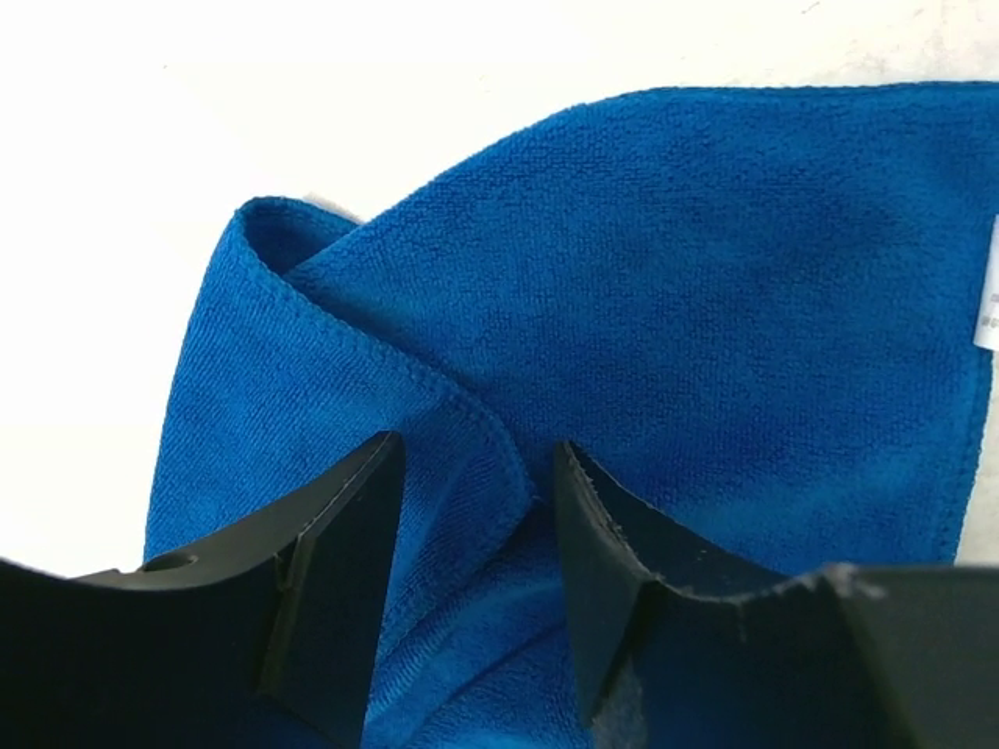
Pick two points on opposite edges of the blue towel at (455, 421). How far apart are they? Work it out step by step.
Real span ≈ 19.0 cm
Edges: (165, 427), (986, 411)
Span in the image = √((986 - 165)² + (427 - 411)²) = 821 px
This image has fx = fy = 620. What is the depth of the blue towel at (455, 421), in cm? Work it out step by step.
Distance = focal length · real span / span in the image = 620 · 19.0 / 821 = 14.3 cm
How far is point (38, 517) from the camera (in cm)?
20.4
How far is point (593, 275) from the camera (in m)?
0.135
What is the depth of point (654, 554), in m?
0.079
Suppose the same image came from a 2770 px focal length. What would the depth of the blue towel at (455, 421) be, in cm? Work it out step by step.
Distance = focal length · real span / span in the image = 2770 · 19.0 / 821 = 64.1 cm
